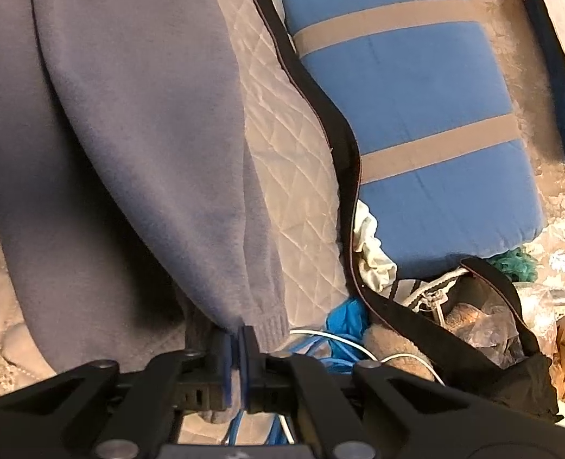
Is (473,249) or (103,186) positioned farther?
(473,249)

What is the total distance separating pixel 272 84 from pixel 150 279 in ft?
1.174

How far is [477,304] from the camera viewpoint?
0.570 metres

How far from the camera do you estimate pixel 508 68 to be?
639 mm

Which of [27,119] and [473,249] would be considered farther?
[473,249]

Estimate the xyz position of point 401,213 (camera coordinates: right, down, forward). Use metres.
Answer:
(0.181, -0.025, 0.597)

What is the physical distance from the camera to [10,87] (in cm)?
16.7

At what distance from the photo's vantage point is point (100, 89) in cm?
17.9

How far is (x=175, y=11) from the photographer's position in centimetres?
23.3

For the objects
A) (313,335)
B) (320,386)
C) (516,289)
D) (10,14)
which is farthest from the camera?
(516,289)

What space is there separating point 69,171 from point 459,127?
558mm

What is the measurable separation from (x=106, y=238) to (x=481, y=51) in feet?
2.084

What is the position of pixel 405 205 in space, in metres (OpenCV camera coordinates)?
(0.186, -0.036, 0.595)

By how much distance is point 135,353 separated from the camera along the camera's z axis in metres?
0.200

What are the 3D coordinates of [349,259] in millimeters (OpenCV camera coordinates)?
(93, 41, 551)

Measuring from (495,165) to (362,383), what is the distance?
60.3 cm

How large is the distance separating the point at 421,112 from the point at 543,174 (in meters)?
0.308

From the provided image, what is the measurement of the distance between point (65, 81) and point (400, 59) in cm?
52.6

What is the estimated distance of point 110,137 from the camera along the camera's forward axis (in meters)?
0.174

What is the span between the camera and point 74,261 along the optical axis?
0.635ft

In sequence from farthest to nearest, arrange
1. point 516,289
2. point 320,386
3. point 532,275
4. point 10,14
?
point 532,275, point 516,289, point 10,14, point 320,386

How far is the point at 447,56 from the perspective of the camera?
22.03 inches

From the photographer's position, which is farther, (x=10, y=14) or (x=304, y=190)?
(x=304, y=190)
